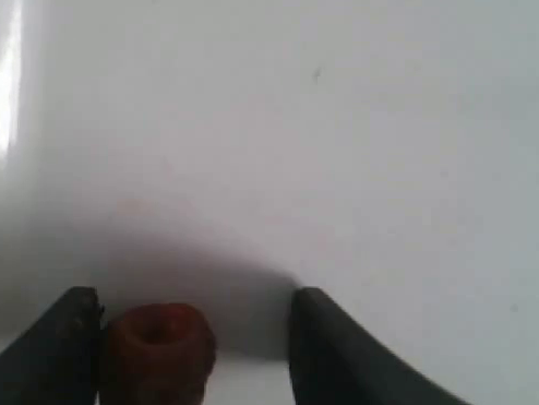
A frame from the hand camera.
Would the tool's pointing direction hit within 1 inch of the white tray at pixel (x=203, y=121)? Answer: No.
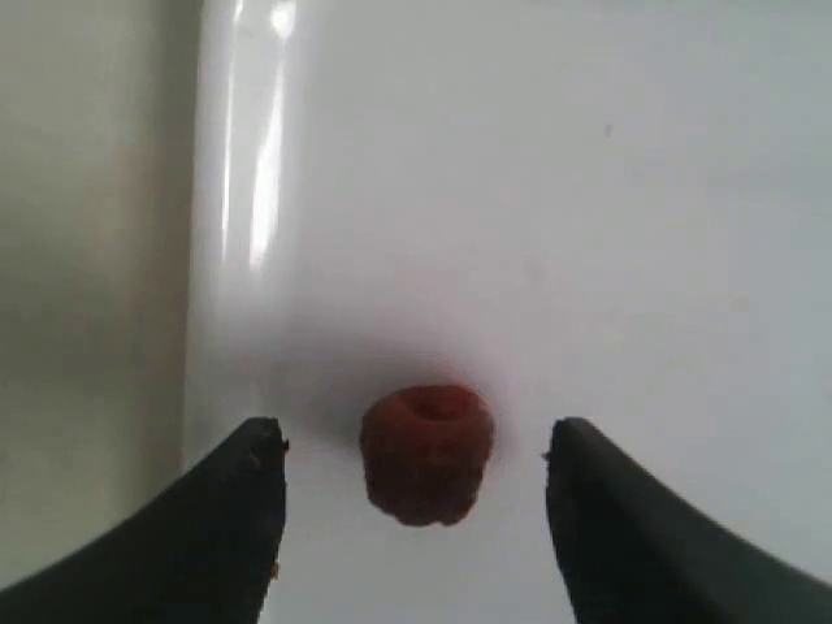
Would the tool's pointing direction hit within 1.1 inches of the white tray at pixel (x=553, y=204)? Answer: No.
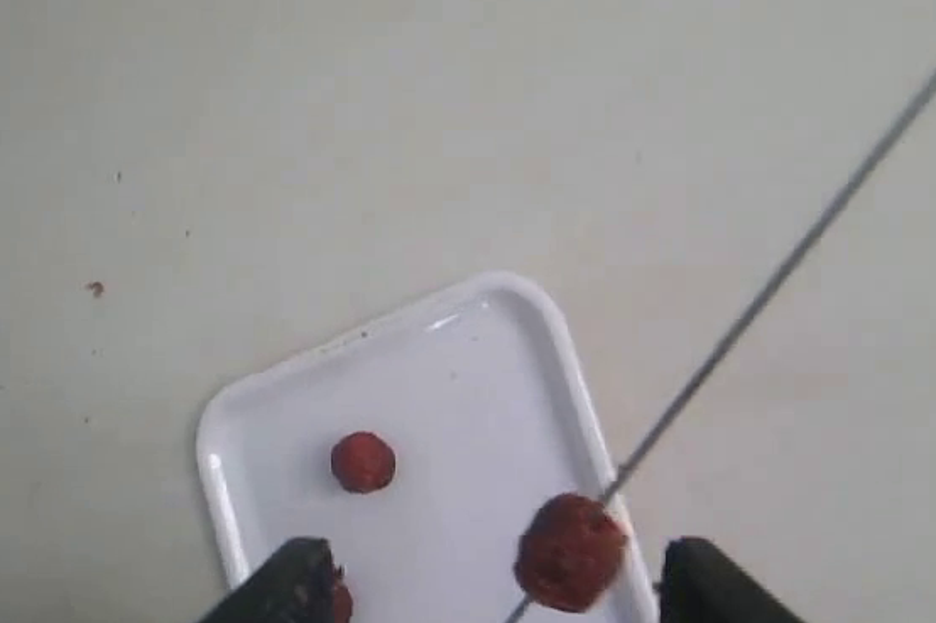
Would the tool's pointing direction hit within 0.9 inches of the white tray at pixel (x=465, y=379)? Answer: No.
